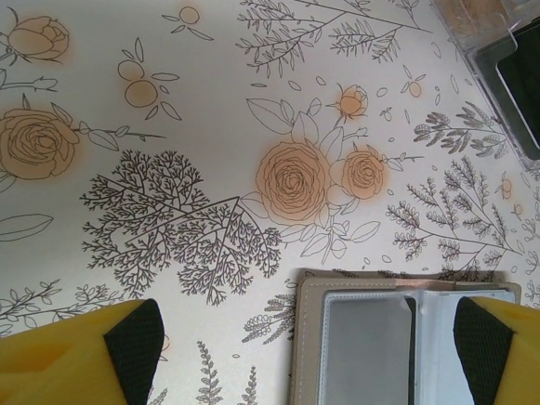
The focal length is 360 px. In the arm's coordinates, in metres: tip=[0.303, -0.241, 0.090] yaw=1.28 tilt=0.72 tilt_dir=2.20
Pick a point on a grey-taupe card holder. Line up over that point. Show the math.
Grey-taupe card holder: at (375, 342)
Where the gripper would land: (227, 276)
Error right in the picture ≈ 0.073 m
Error up in the picture ≈ -0.038 m
Picture right, in the arm's axes = (cos(yaw), sin(yaw)) = (cos(1.28), sin(1.28)) = (0.287, 0.958)
Picture up, in the arm's axes = (-sin(yaw), cos(yaw)) = (-0.958, 0.287)
Move = error right × picture right + error up × picture up = 0.073 × (0.287, 0.958) + (-0.038) × (-0.958, 0.287) = (0.057, 0.059) m
Goal = tip + move = (0.303, -0.241) + (0.057, 0.059) = (0.360, -0.182) m
Distance to move = √(0.057² + 0.059²) = 0.082 m
Lined up before the move (within 0.02 m)? 0.082 ≥ 0.02, so no
